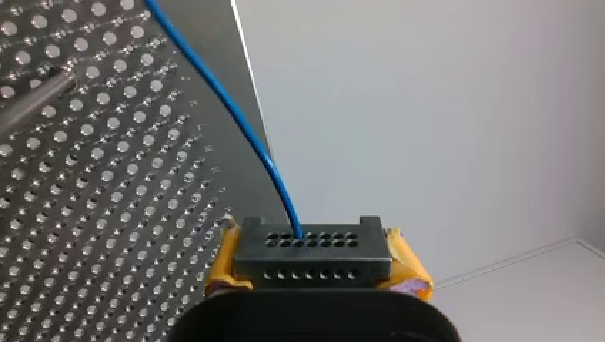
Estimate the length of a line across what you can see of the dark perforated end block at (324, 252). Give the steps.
Physical span ≈ 4.0 cm
Opposite edges: (234, 252), (388, 252)
Apparent span = 388 − 234 = 154 px
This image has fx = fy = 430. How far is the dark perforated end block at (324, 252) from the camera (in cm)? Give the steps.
Depth = focal length × physical span / apparent span = 430 × 4.0 / 154 = 11.2 cm
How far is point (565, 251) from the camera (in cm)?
142.0
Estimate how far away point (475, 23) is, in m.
1.08
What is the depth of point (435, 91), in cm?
112.0
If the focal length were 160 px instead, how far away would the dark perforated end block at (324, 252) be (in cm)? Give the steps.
Depth = focal length × physical span / apparent span = 160 × 4.0 / 154 = 4.2 cm
